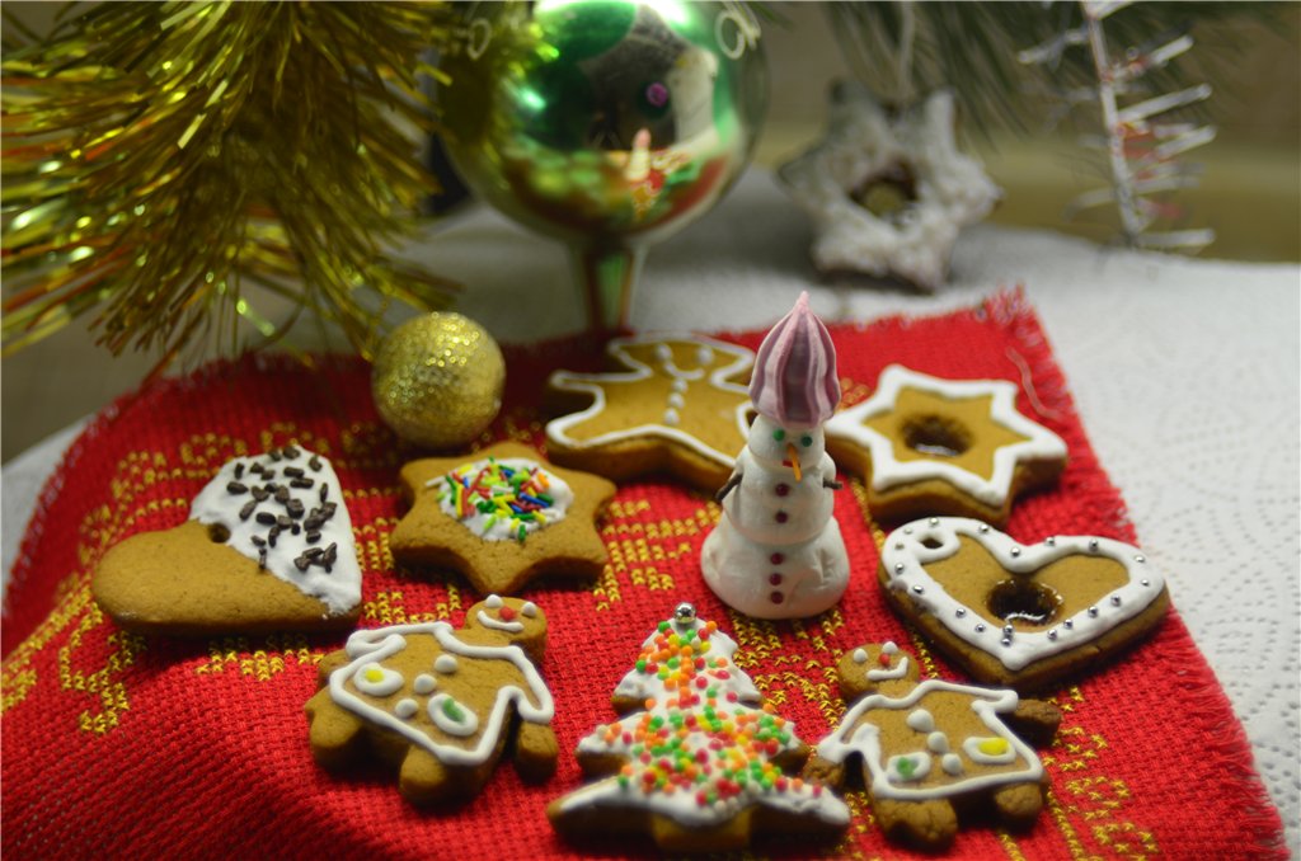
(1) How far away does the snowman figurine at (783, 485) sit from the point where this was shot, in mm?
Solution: 477 mm
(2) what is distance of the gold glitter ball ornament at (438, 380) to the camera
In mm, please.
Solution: 527 mm
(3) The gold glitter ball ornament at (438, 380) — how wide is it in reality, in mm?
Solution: 36 mm
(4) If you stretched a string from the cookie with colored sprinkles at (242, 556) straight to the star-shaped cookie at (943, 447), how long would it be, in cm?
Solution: 19.3 cm
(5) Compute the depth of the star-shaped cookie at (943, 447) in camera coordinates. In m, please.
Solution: 0.556 m
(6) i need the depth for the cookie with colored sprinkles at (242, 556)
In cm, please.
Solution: 48.9 cm
